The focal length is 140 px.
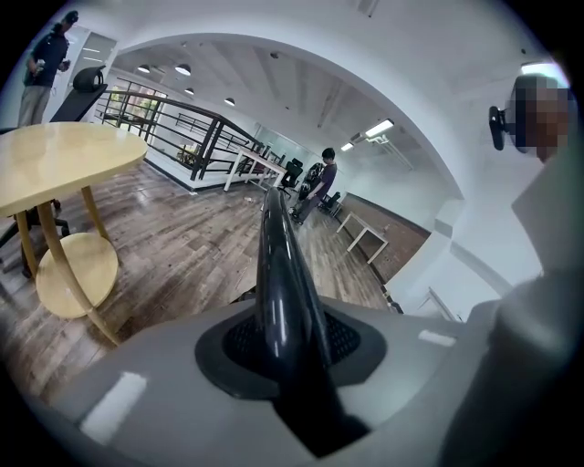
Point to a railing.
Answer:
[156,119]

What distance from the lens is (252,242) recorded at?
1.416m

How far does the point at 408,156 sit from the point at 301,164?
3.076 meters

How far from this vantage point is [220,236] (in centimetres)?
120.4

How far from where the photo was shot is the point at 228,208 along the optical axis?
1.718m

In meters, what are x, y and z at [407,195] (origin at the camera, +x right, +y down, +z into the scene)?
(3.007, -0.836, 2.779)

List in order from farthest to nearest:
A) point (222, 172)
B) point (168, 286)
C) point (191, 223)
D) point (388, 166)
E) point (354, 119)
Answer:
point (388, 166) → point (354, 119) → point (222, 172) → point (191, 223) → point (168, 286)

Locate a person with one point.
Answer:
[325,180]

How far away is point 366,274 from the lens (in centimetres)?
243.9

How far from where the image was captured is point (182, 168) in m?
1.611

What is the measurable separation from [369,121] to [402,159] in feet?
5.187

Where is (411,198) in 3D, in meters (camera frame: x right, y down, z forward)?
(2.974, -0.730, 2.605)

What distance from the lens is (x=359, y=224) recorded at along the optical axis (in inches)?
171.49

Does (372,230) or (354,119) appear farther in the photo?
(354,119)

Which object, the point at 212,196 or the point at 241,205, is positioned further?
the point at 241,205

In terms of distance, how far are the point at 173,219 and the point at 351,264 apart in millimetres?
2738

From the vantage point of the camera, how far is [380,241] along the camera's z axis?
3082mm

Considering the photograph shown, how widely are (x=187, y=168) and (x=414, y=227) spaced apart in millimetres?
4239

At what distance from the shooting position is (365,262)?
10.081ft
